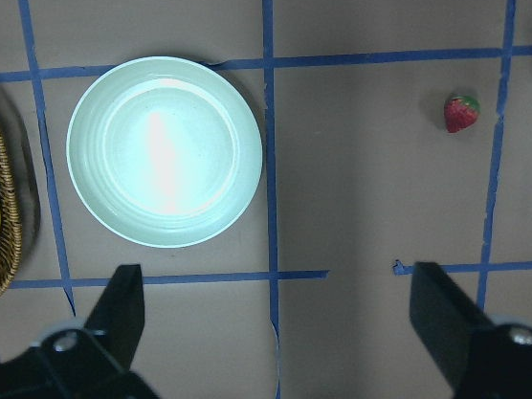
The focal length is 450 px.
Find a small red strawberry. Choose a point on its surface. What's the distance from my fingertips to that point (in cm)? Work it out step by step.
Where the fingertips would meet: pixel (276, 276), depth: about 15.9 cm
Small red strawberry: pixel (462, 109), depth: about 43.6 cm
Forward = object depth - fingertip depth = 43.6 - 15.9 = 27.7 cm
Right of the fingertips: about 20.2 cm
Down from the fingertips: about -9.5 cm
Distance = sqrt(forward^2 + right^2 + down^2) = sqrt(27.7^2 + 20.2^2 + (-9.5)^2) = 35.6 cm
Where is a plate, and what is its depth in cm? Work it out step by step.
Pixel: (165, 144)
Edges: (66, 151), (261, 151)
Span in the image = 261 - 66 = 195 px
Physical span: about 19.7 cm
Distance from the camera = focal length * physical span / span in the image = 450 * 19.7 / 195 = 45.5 cm
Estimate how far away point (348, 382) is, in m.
0.552
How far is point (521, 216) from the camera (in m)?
0.495
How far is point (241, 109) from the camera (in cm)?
44.3
